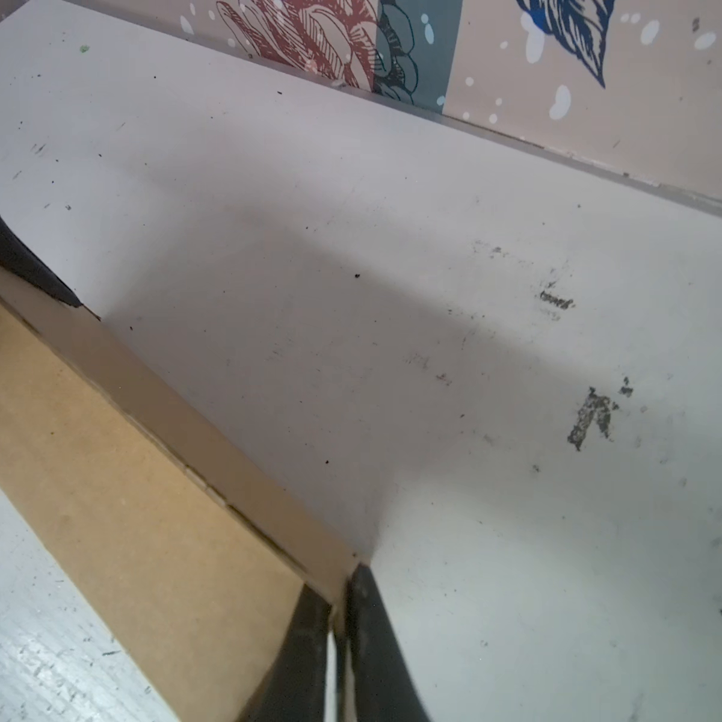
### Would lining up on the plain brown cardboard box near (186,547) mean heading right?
Nope.

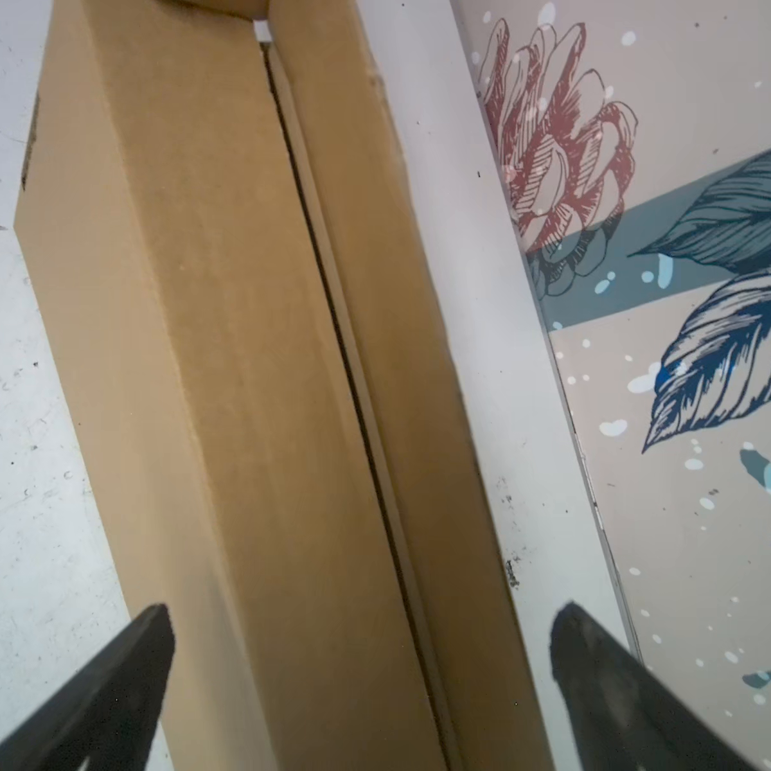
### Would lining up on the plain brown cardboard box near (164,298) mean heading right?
Nope.

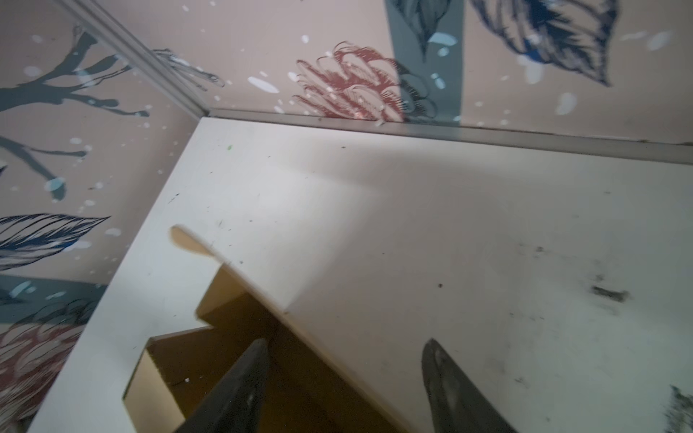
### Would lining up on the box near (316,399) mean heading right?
Nope.

